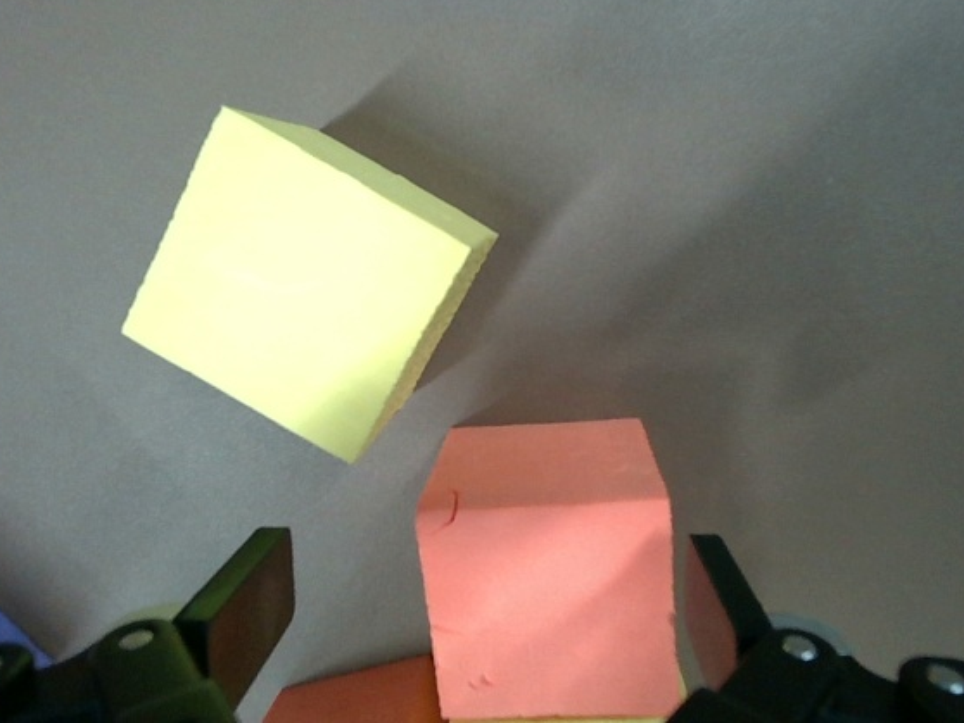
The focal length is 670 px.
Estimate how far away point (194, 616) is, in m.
0.12
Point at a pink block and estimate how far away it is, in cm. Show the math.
Pixel: (545, 528)
Edges: (424, 578), (671, 566)
Size in pixels = √((671 − 424)² + (578 − 566)²) = 247 px
True size ≈ 6.2 cm
Depth = focal length × true size / size in pixels = 670 × 6.2 / 247 = 16.8 cm
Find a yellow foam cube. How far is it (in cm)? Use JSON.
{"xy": [310, 275], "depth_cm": 15.3}
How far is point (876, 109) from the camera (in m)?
0.20
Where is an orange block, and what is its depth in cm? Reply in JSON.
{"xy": [394, 692], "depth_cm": 22.4}
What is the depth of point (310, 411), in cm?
15.8
